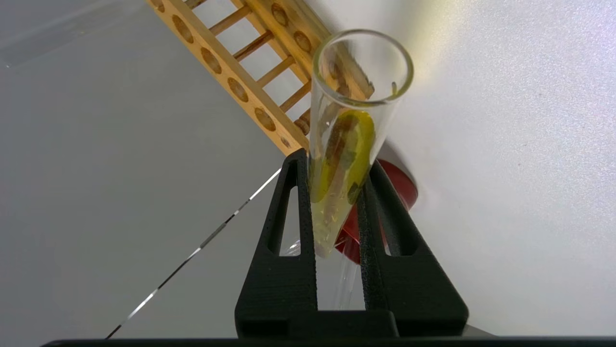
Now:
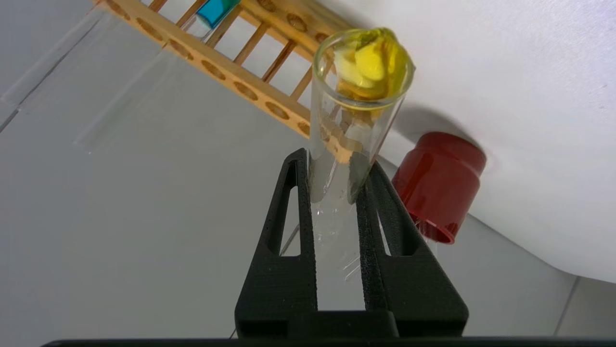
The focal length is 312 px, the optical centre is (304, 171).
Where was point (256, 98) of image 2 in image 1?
[219, 71]
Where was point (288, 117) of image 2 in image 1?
[247, 100]
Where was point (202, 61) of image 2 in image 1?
[173, 17]
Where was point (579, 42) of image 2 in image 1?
[514, 101]
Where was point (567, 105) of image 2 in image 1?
[494, 156]
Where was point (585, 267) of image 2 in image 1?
[473, 315]
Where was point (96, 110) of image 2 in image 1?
[29, 40]
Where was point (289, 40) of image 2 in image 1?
[267, 31]
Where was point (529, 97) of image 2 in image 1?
[466, 142]
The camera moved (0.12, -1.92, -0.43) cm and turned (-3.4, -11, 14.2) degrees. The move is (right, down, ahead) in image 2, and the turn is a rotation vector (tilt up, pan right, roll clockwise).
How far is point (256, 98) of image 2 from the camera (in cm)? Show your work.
In image 1: (219, 71)
Lens distortion: small
Corrected for the turn = (219, 71) rotated by (3.4, 11, -14.2) degrees = (256, 71)
Disparity in y = 71 - 98 = -27 px
Pixels from centre = 71 - 171 = -100 px
Depth = (focal length * move down - pixels from centre * move ahead) / disparity = (312 * (-1.92) - (-100) * (-0.43)) / (-27) = (-599.04 - 43) / (-27) = -642.04 / (-27) = 23.8 cm
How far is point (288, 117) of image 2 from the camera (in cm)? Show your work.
In image 1: (247, 100)
Lens distortion: small
Corrected for the turn = (247, 100) rotated by (3.4, 11, -14.2) degrees = (289, 91)
Disparity in y = 91 - 117 = -26 px
Pixels from centre = 91 - 171 = -80 px
Depth = (focal length * move down - pixels from centre * move ahead) / disparity = (312 * (-1.92) - (-80) * (-0.43)) / (-26) = (-599.04 - 34.4) / (-26) = -633.44 / (-26) = 24.4 cm
